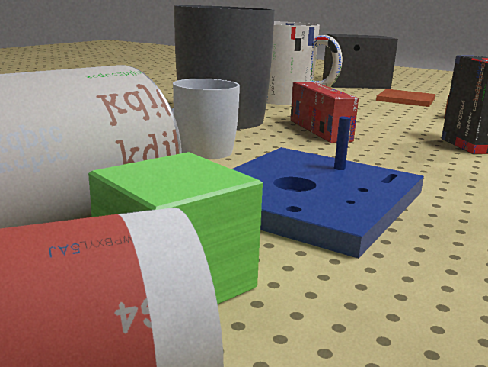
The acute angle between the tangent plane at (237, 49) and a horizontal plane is 89°.
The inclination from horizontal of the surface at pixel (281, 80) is 87°.
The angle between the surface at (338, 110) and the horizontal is 90°.
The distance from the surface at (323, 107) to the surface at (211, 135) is 11.4 cm.
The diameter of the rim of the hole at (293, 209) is 0.8 cm.
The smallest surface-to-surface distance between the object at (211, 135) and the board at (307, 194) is 3.4 cm.
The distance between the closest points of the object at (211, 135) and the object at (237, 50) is 4.1 cm.
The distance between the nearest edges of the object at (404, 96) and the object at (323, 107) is 14.6 cm.
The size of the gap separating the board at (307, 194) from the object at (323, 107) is 7.0 cm.
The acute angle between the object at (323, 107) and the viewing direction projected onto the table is 20°.
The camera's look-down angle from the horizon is 20°.
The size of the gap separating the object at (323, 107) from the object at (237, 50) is 2.2 cm.
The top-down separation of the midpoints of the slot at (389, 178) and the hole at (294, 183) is 5.9 cm.
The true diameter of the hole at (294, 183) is 2.4 cm.
